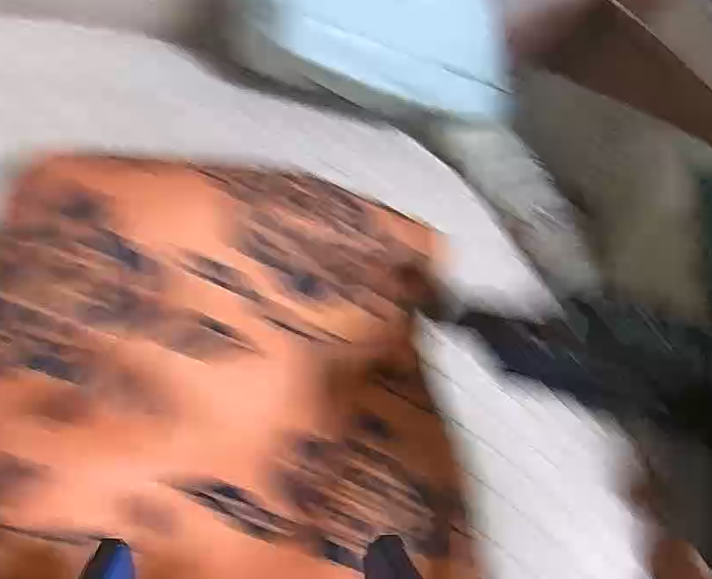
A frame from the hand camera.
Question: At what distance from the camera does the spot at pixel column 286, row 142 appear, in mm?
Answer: Approx. 454 millimetres

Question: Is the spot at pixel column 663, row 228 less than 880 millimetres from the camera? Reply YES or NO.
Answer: YES

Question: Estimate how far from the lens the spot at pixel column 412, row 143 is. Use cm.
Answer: Approx. 60.3 centimetres

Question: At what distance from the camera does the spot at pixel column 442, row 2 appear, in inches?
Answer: Approx. 21.4 inches

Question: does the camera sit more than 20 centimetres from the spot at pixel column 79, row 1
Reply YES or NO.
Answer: YES

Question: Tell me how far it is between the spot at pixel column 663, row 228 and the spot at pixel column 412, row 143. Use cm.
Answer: Approx. 29.5 centimetres

